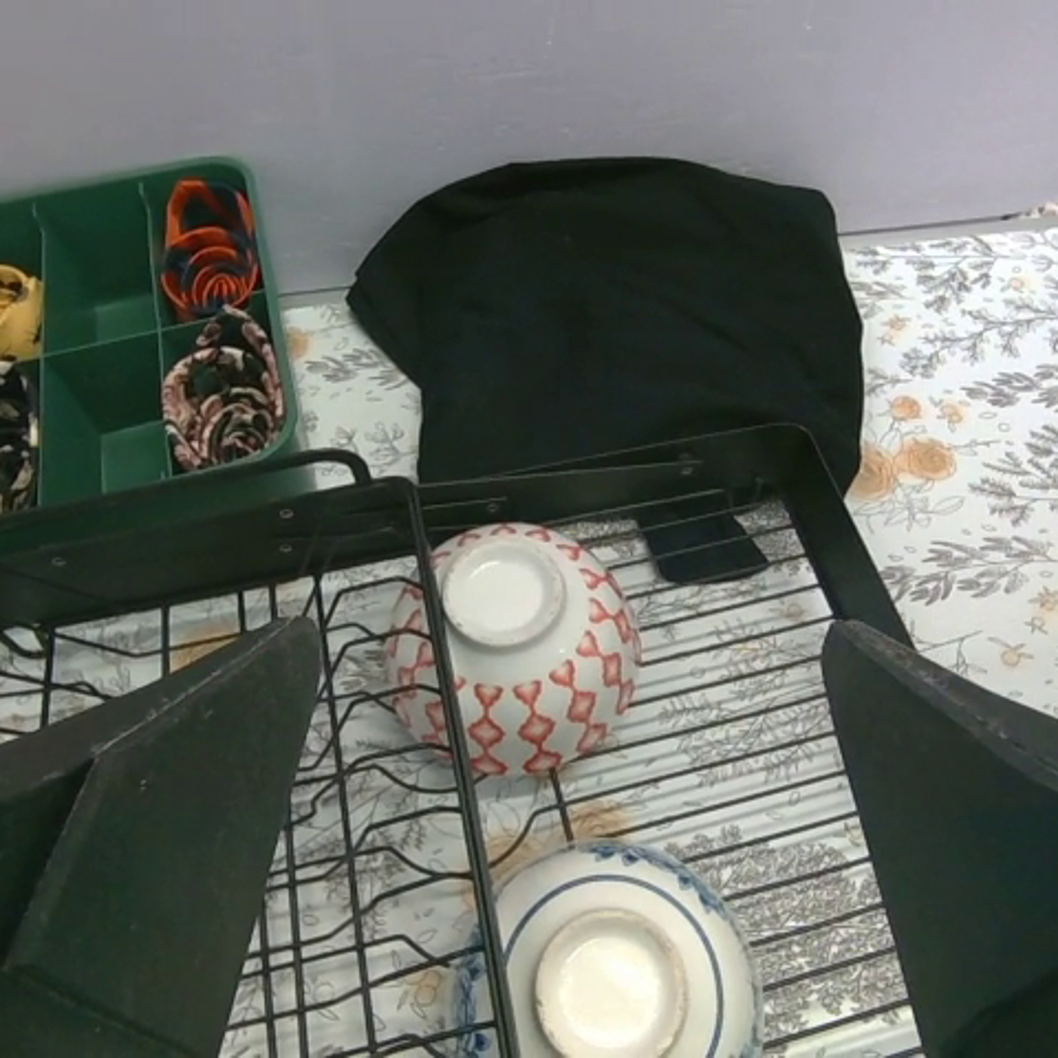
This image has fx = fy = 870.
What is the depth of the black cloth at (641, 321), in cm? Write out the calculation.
True size ≈ 30.3 cm
Edge pixels: (357, 315), (860, 326)
Size in the image = √((860 − 357)² + (326 − 315)²) = 503 px
Depth = focal length × true size / size in the image = 870 × 30.3 / 503 = 52.4 cm
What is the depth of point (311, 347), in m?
0.534
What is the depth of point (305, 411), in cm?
50.7
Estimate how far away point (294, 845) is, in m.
0.376
